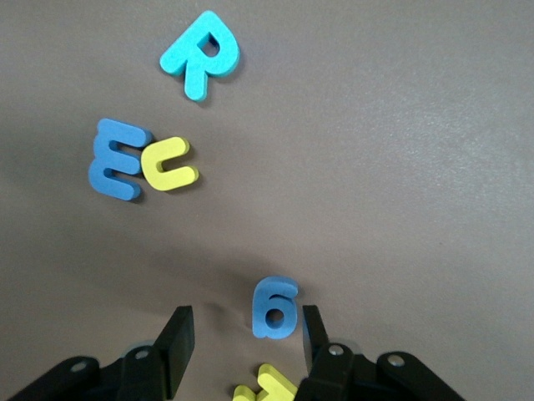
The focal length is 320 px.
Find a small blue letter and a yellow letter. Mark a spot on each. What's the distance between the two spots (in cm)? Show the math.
Small blue letter: at (275, 307), depth ~ 16.7 cm
Yellow letter: at (267, 386), depth ~ 17.7 cm
Gap in the image plane ~ 4.7 cm
Depth gap = 17.7 - 16.7 = 1.0 cm
Distance = sqrt(gap in the image plane**2 + depth gap**2) = sqrt(4.7**2 + 1.0**2) = 4.8 cm
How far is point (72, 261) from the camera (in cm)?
17.4
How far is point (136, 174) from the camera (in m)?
0.160
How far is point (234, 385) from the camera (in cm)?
18.4
